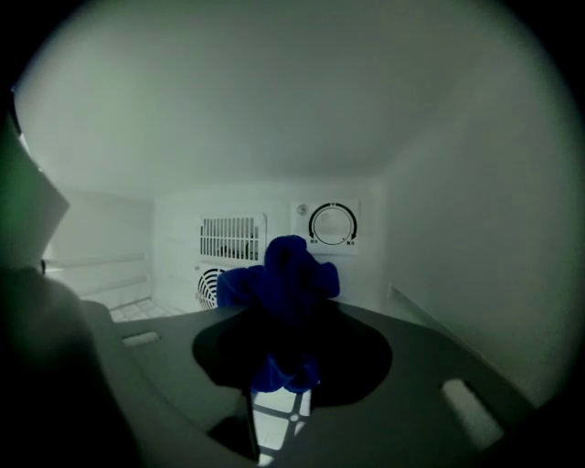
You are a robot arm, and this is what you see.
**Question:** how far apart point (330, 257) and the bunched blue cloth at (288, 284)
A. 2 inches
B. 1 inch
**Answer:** A

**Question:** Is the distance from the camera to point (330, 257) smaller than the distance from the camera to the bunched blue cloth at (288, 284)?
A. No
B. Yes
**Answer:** A

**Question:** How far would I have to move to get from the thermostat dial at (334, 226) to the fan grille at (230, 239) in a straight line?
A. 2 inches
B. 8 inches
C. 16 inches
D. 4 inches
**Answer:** D

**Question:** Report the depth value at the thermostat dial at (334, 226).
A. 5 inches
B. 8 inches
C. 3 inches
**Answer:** A

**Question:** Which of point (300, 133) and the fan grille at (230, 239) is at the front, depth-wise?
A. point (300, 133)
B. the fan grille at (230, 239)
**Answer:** A

